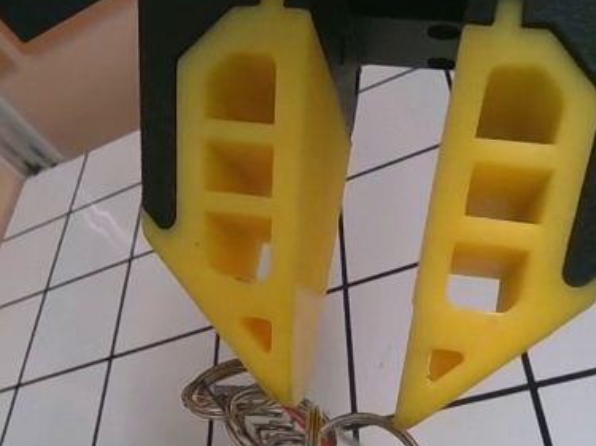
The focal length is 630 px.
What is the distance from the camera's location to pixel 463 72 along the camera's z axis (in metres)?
0.09

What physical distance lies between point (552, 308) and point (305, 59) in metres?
0.05

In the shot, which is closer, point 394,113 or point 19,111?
point 394,113

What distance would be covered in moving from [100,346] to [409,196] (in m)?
0.27

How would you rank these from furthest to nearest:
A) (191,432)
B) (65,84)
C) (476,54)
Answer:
(65,84), (191,432), (476,54)

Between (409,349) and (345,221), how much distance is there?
36.4 centimetres

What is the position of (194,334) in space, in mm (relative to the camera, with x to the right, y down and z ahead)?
(-76, 82, 459)

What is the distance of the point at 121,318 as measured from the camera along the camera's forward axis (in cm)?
51.0

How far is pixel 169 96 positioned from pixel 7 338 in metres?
0.55

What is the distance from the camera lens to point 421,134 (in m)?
0.48

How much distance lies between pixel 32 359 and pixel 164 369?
0.503ft

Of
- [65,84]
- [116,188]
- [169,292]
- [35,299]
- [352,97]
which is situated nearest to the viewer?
[352,97]

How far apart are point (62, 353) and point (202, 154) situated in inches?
18.67

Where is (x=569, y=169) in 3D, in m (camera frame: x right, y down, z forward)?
(0.037, -0.007, 0.086)

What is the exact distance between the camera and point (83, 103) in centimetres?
76.9

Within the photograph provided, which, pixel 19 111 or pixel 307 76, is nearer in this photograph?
pixel 307 76

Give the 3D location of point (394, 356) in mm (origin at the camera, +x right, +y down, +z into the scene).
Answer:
(58, 79, 369)

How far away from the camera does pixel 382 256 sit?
42.2 centimetres

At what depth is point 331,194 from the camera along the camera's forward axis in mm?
123

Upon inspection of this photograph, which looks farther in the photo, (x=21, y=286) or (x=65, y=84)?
(x=65, y=84)

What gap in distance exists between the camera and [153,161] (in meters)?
0.10

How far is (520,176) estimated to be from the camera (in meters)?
0.09

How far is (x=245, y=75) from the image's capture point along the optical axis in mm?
99
